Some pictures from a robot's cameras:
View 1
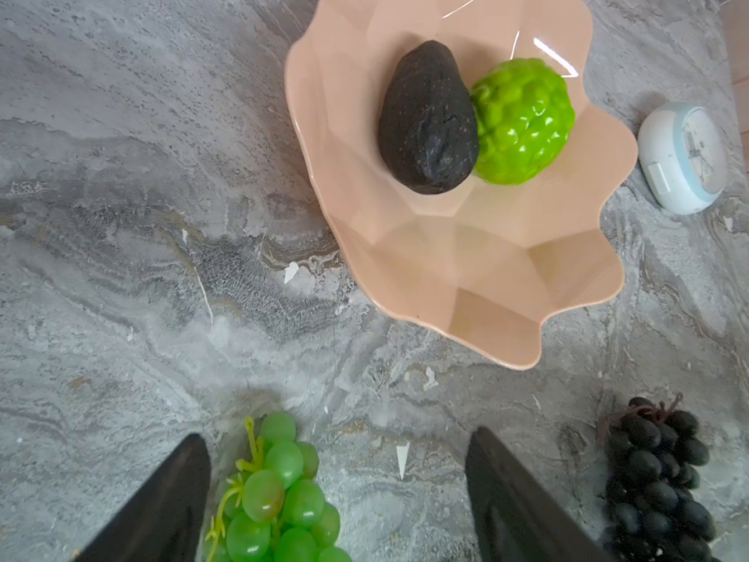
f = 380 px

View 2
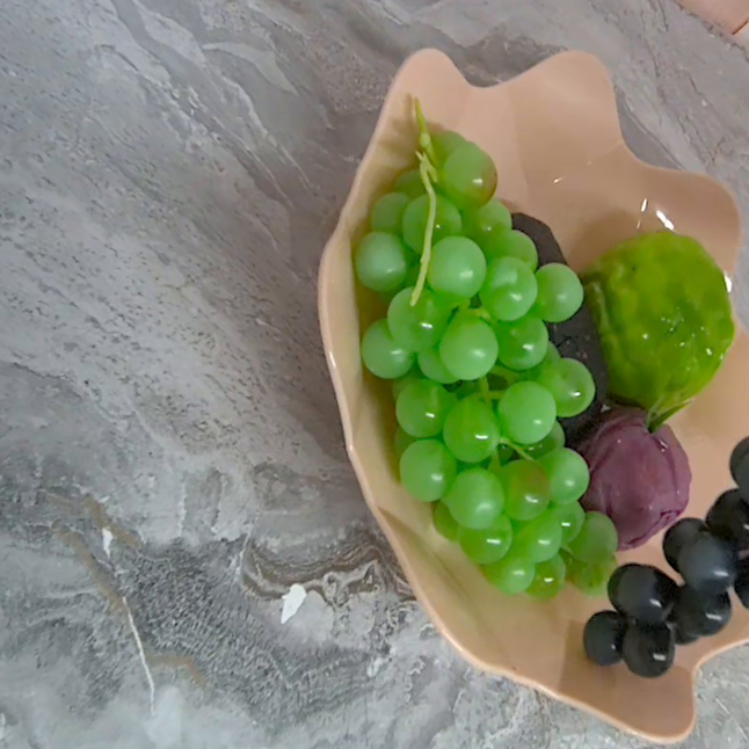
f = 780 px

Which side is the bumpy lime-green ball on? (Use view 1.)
right
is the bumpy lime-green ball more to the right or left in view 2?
right
